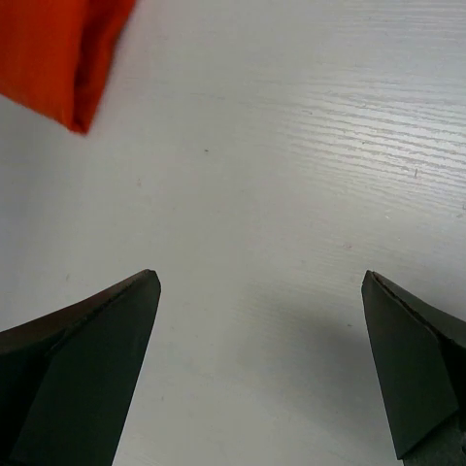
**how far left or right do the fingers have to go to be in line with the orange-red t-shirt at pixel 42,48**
17.4 cm to the left to line up with the orange-red t-shirt at pixel 42,48.

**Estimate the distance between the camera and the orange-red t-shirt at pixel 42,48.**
Its depth is about 28.7 cm.

